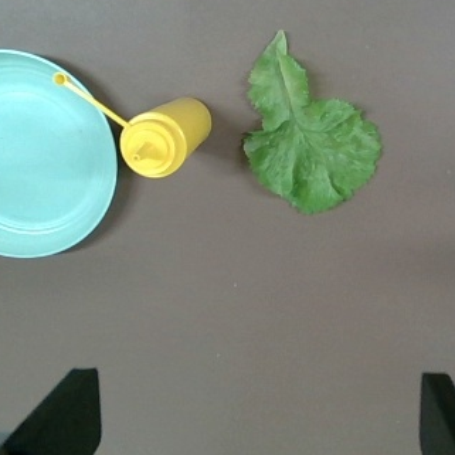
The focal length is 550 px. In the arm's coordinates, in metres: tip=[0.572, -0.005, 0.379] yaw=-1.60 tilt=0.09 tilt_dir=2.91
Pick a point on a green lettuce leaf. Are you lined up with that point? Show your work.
Green lettuce leaf: pixel (315, 150)
Going straight down, the gripper lands at: (292, 171)
Error right in the image ≈ 0.022 m
Error up in the image ≈ 0.019 m
Image right, in the arm's axes = (cos(yaw), sin(yaw)) = (cos(-1.60), sin(-1.60)) = (-0.029, -1.000)
Image up, in the arm's axes = (-sin(yaw), cos(yaw)) = (1.000, -0.029)
Move = error right · image right + error up · image up = 0.022 · (-0.029, -1.000) + 0.019 · (1.000, -0.029) = (0.018, -0.023) m
New position = tip + move = (0.572, -0.005) + (0.018, -0.023) = (0.590, -0.028) m
Length of the move = √(0.018² + (-0.023)²) = 0.029 m
Lined up (within 0.02 m)? 0.029 ≥ 0.02, so no
